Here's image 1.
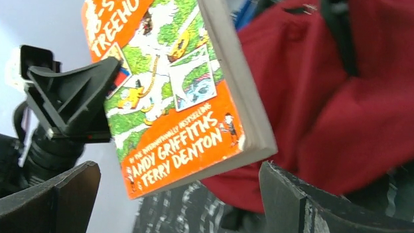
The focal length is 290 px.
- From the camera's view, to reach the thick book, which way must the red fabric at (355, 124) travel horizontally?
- left
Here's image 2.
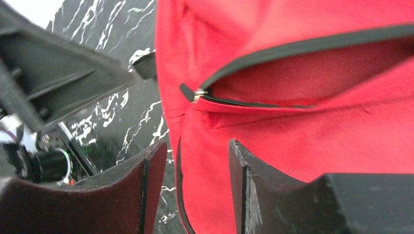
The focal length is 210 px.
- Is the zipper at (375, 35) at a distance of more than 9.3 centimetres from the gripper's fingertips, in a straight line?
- yep
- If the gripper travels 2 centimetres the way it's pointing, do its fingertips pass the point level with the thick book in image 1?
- nope
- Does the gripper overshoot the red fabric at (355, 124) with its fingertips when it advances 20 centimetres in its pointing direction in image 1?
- yep
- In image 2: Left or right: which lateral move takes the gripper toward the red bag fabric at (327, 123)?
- right
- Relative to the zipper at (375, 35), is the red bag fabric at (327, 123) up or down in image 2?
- down
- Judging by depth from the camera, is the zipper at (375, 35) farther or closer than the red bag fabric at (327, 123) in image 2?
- closer
